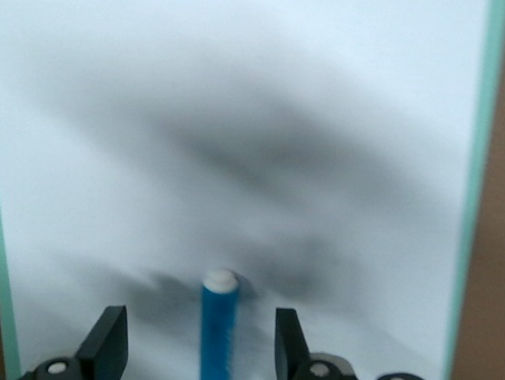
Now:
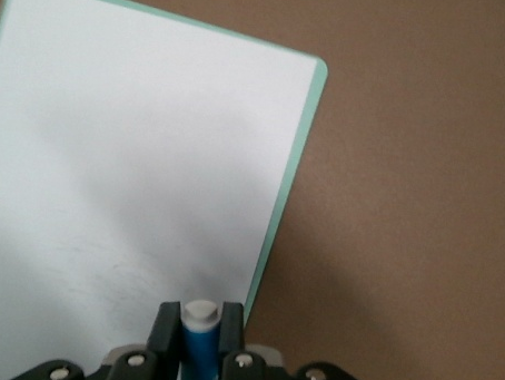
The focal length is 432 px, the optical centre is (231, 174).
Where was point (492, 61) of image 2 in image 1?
out of view
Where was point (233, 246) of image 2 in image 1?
[412, 241]
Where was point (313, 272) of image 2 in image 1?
out of view
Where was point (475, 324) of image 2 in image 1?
out of view
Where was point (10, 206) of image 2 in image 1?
[81, 268]
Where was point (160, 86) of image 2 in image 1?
[240, 35]
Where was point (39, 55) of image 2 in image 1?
[41, 43]
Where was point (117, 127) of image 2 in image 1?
[193, 118]
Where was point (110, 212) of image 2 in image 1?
[221, 240]
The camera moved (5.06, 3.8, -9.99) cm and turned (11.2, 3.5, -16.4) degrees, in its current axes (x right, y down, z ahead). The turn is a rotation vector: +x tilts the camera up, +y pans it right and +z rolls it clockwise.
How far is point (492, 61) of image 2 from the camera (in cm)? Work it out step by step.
In image 1: out of view, so can't triangulate
Estimated depth ≈ 27.3 cm
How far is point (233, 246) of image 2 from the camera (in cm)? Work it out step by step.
In image 1: (412, 241)
Lens distortion: small
Without the rotation = (412, 241) rotated by (-11.2, -3.5, 16.4) degrees = (353, 376)
Shift in y = 376 - 246 = 130 px
Pixels from centre = 376 - 174 = 202 px
Depth = (focal length · move down - pixels from centre · move ahead) / shift = (432 · 3.8 - 202 · (-9.99)) / 130 = (1641.6 - (-2017.98)) / 130 = 3659.58 / 130 = 28.2 cm
